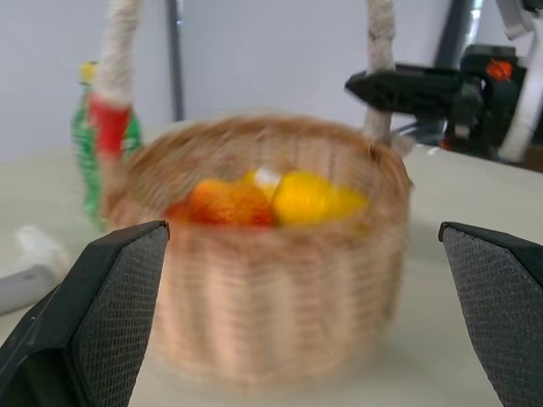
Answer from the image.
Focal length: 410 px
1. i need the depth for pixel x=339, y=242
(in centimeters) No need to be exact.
18cm
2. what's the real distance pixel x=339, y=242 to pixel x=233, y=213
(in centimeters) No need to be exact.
10cm
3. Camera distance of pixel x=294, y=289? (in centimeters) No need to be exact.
18cm
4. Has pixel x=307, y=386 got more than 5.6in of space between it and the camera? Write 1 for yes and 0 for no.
1
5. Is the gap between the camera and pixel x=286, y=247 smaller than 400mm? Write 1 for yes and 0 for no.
1
